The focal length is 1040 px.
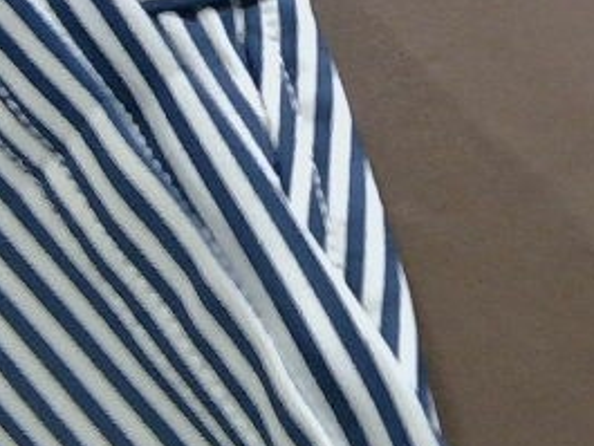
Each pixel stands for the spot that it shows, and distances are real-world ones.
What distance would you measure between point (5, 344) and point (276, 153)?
2.14 inches

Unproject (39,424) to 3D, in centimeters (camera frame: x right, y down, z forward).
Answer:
(-4.2, 3.3, 17.4)

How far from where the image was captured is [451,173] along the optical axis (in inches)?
7.18

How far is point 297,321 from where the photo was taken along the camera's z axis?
16.7 centimetres

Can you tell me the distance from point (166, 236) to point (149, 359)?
2.0cm

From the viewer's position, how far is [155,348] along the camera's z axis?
0.17m

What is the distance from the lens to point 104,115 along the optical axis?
0.17m

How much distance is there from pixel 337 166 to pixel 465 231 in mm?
26

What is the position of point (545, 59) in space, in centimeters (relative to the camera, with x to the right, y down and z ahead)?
(4.4, -2.9, 17.9)

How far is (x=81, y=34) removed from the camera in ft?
0.55

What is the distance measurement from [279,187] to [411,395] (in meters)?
0.04

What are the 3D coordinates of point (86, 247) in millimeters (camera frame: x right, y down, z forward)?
(-34, 4, 170)

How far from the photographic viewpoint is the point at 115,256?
0.555 feet

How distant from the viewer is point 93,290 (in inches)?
6.71

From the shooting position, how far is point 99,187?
0.552 feet

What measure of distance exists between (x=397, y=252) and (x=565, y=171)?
3.3cm

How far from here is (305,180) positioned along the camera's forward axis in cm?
17.6

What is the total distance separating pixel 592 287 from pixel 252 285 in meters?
0.06
